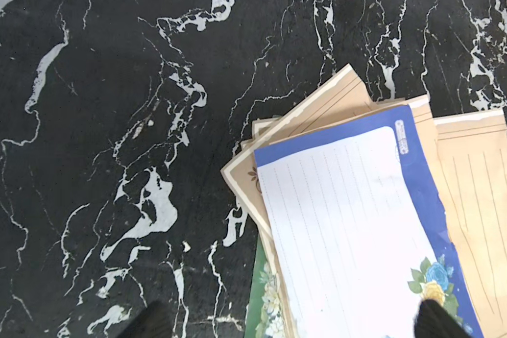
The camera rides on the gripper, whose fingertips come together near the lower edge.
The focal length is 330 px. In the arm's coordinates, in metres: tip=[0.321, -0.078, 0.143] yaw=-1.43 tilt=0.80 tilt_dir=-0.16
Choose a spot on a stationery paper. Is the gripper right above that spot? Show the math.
Stationery paper: pixel (355, 209)
Spot straight below the gripper: (236, 272)
Offset right in the image ≈ 0.076 m
Offset up in the image ≈ 0.038 m
Image right, in the arm's axes = (cos(yaw), sin(yaw)) = (cos(-1.43), sin(-1.43)) = (0.140, -0.990)
Image up, in the arm's axes = (-sin(yaw), cos(yaw)) = (0.990, 0.140)
Move = offset right × image right + offset up × image up = 0.076 × (0.140, -0.990) + 0.038 × (0.990, 0.140) = (0.048, -0.070) m
Target = tip + move = (0.321, -0.078) + (0.048, -0.070) = (0.369, -0.148) m
Length of the move = √(0.048² + (-0.070)²) = 0.085 m
Lined up (within 0.02 m)? 0.085 ≥ 0.02, so no
